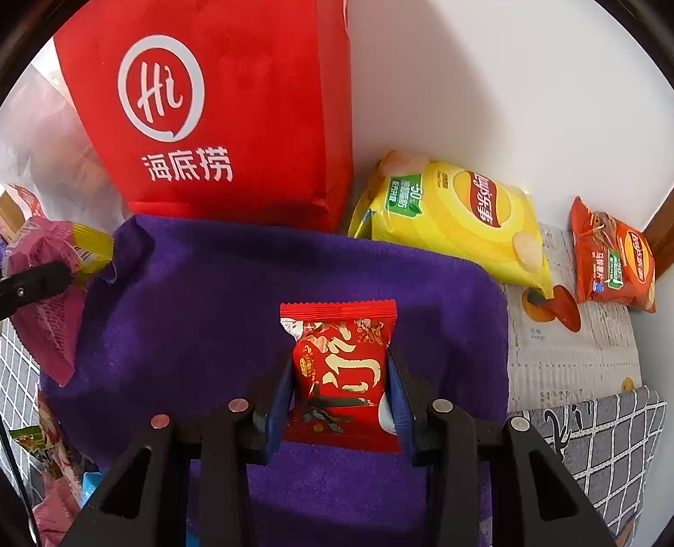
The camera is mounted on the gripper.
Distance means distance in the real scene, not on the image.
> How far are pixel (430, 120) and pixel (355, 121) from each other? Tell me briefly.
The distance from pixel (430, 120) to pixel (355, 121) is 2.8 inches.
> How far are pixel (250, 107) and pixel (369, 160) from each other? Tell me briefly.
The distance from pixel (250, 107) to pixel (369, 160) is 6.2 inches.
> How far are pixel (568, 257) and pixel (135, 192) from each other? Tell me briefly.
The distance from pixel (568, 257) to pixel (135, 192) is 18.5 inches.
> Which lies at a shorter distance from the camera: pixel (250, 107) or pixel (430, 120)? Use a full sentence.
Between pixel (250, 107) and pixel (430, 120), the lens is nearest to pixel (250, 107).
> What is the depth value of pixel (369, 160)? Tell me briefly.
The distance from the camera to pixel (369, 160) is 10.0 inches.
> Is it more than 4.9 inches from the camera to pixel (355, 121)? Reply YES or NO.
YES.
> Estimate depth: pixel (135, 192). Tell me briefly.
By my estimate, pixel (135, 192) is 7.8 inches from the camera.
